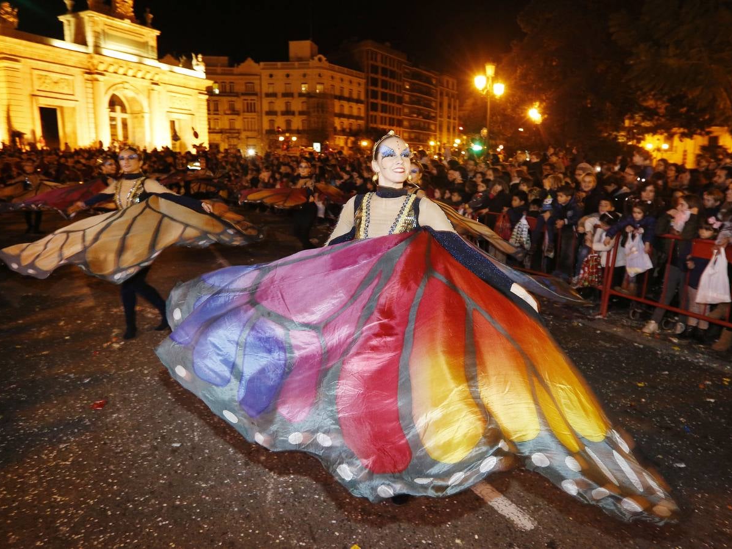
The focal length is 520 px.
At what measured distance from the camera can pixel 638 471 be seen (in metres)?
2.69

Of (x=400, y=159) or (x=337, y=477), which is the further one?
(x=400, y=159)

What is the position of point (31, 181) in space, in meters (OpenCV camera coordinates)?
(-8.57, -2.40, 14.20)

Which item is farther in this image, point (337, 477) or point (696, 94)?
point (696, 94)

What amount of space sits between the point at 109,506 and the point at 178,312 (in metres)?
1.38

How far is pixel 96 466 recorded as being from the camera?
12.4ft

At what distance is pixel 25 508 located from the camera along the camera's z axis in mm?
3358

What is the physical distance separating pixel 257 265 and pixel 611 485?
2731 mm

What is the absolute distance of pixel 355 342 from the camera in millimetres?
2979

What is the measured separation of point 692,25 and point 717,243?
9177mm

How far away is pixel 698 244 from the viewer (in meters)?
6.08

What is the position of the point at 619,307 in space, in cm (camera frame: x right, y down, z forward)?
(373, 49, 742)

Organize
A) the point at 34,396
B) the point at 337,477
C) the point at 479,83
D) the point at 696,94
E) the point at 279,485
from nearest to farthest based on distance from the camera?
the point at 337,477
the point at 279,485
the point at 34,396
the point at 696,94
the point at 479,83

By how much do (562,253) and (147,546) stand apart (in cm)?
676

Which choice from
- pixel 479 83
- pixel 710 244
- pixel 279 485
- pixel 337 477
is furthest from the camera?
pixel 479 83

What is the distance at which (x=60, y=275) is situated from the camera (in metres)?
9.68

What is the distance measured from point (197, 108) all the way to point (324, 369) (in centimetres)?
6930

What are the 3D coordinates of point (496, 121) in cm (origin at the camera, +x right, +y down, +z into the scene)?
(767, -896, 3000)

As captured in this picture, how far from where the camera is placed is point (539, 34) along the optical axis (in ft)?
76.7

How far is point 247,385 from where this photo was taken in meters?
3.24

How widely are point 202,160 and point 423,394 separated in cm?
2456

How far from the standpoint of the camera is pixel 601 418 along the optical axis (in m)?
2.83

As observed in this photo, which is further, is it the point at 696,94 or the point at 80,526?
the point at 696,94
